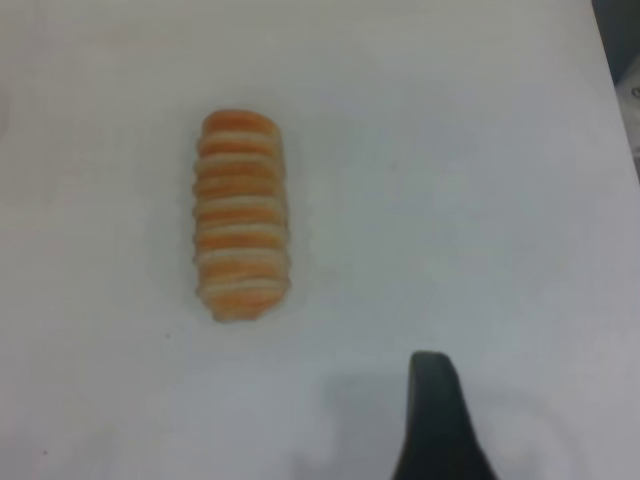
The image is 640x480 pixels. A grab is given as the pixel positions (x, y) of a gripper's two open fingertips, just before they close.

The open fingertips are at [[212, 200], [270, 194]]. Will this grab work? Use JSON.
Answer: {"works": false, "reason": "too_narrow"}

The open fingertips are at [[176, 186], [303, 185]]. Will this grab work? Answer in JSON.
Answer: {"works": true}

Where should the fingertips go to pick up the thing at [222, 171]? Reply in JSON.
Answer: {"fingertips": [[180, 219], [301, 216]]}

